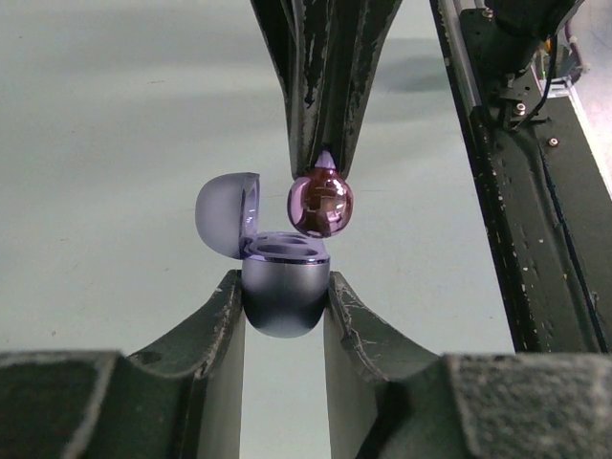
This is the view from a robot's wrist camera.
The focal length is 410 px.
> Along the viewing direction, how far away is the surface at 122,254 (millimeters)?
443 millimeters.
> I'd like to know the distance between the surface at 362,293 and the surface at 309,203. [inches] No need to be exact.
13 inches.
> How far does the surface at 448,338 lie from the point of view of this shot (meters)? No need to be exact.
0.40 meters.
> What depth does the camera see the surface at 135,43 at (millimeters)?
581 millimeters.
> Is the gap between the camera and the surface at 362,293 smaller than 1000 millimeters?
Yes.
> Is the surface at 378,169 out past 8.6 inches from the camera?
Yes.
